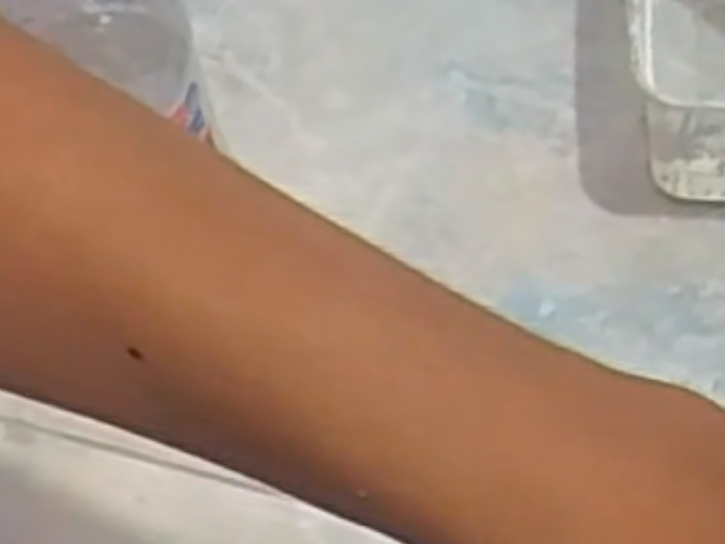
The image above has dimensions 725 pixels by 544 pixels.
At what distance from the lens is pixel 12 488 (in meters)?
0.50

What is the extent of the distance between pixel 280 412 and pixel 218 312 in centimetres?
2.0

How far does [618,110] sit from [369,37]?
120mm

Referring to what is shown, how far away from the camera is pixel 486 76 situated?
0.60 metres

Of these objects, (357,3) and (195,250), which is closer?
(195,250)

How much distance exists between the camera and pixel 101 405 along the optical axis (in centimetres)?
25.8

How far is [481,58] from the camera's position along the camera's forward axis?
603mm

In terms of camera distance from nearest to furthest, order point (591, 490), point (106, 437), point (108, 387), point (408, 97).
point (591, 490), point (108, 387), point (106, 437), point (408, 97)

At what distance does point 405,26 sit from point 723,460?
0.41 meters

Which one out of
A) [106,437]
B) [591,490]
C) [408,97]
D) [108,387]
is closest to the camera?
[591,490]

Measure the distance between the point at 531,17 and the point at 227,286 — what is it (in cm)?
40.7

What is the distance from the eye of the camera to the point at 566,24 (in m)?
0.60

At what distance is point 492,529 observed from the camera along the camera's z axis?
22.3 centimetres

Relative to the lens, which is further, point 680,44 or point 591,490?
point 680,44

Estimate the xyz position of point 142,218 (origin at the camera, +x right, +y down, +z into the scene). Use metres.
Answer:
(-0.038, -0.009, 0.240)

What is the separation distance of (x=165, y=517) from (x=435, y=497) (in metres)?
0.28

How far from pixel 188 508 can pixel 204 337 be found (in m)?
0.27

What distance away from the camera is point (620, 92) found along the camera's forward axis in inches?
22.58

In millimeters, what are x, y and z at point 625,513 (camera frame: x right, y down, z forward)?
(44, 40, 223)

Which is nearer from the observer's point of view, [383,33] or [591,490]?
[591,490]

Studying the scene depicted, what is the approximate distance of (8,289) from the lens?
23.8 cm

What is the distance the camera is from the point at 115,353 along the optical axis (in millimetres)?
238

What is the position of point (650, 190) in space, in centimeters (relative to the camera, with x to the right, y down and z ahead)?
(11.8, -3.4, 55.2)
